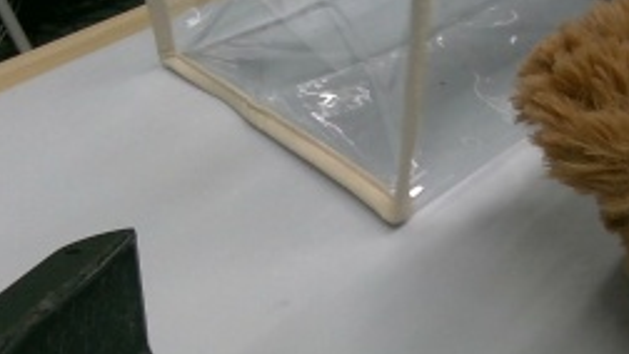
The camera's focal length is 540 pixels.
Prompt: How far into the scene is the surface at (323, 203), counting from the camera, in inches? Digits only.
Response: 9.6

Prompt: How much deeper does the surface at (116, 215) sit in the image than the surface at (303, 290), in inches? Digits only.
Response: 1.8

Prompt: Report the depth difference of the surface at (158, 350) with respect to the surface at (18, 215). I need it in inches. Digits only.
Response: -2.7

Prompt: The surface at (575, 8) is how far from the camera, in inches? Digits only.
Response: 13.6

